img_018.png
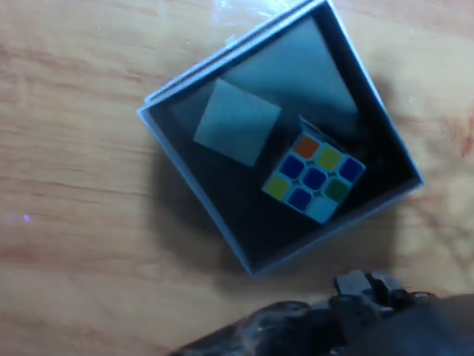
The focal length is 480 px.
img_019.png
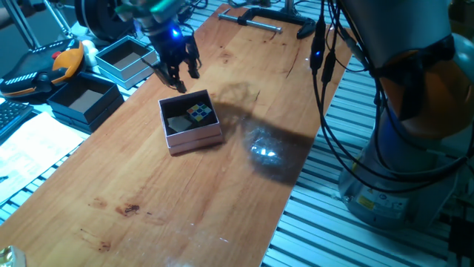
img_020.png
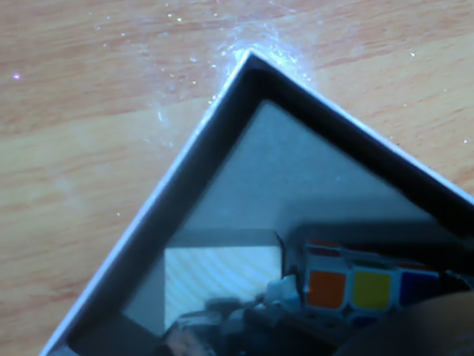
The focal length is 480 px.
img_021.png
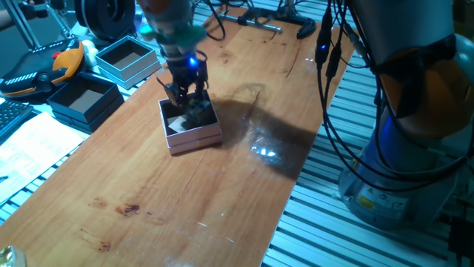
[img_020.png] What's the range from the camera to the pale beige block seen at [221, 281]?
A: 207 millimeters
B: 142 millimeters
A
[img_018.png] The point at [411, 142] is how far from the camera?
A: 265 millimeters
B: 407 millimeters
B
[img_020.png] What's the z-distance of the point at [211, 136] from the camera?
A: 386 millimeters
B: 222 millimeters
B
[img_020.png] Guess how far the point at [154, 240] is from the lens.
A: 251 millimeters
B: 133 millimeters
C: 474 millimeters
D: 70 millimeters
A
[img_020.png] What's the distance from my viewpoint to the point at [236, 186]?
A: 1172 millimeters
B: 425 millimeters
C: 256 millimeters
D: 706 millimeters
C
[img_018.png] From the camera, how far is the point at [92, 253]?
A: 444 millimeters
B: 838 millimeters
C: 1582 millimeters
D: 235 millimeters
A
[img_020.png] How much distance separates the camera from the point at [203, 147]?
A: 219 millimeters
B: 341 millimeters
A
